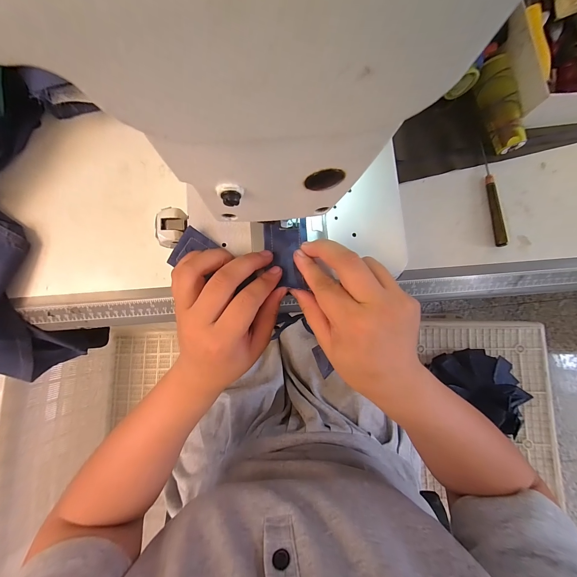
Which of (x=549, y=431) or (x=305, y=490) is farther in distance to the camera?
(x=549, y=431)

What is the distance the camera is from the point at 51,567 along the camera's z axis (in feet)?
0.67

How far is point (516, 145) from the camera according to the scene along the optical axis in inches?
13.29

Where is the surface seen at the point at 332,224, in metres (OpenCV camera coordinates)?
(0.038, -0.055, 0.227)

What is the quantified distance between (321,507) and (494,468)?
15.5 cm

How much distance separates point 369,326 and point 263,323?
0.09m

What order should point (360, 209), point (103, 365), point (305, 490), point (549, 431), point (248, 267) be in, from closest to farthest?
point (248, 267) → point (360, 209) → point (305, 490) → point (549, 431) → point (103, 365)

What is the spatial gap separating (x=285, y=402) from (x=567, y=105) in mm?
557

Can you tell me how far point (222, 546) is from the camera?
214 millimetres

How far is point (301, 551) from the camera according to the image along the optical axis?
0.20 metres

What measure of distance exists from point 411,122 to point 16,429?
3.615 feet

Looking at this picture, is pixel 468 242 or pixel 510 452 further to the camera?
pixel 468 242

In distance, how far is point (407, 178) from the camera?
13.85 inches

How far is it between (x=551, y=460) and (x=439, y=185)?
779mm

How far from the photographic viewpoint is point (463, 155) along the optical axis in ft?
1.16

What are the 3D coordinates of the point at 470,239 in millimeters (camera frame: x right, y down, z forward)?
(238, -63, 346)

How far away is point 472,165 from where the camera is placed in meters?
0.35

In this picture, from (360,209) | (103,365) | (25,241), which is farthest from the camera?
(103,365)

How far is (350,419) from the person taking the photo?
42.7 cm

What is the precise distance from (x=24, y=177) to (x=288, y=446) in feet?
1.62

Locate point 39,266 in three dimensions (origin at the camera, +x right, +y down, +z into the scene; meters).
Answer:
(-0.305, -0.027, 0.323)

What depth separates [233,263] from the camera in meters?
0.19

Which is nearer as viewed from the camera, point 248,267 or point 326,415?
point 248,267
